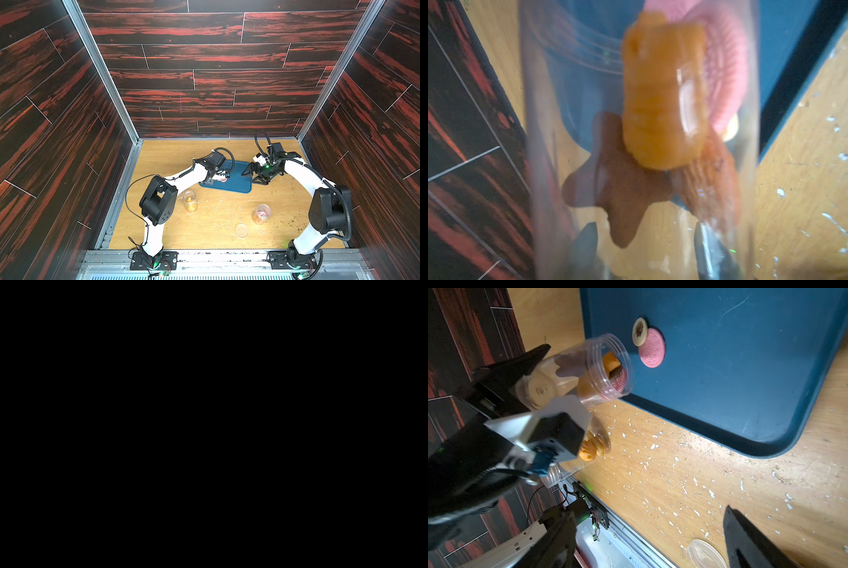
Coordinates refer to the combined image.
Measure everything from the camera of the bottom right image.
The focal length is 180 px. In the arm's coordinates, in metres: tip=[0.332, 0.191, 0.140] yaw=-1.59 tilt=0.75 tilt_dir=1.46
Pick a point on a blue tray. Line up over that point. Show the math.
Blue tray: at (750, 369)
Where the gripper would land: (738, 431)
Gap right in the picture ≈ 0.000 m
Gap up in the picture ≈ 0.058 m
Picture right, in the arm's axes = (cos(yaw), sin(yaw)) = (cos(-1.59), sin(-1.59)) = (-0.019, -1.000)
Picture up, in the arm's axes = (-sin(yaw), cos(yaw)) = (1.000, -0.019)
Move = gap right · picture right + gap up · picture up = 0.000 · (-0.019, -1.000) + 0.058 · (1.000, -0.019) = (0.058, -0.001) m
New position = tip + move = (0.332, 0.191) + (0.058, -0.001) = (0.390, 0.190) m
Length of the move = √(0.058² + (-0.001)²) = 0.058 m
Lined up before the move (within 0.02 m)? 0.058 ≥ 0.02, so no
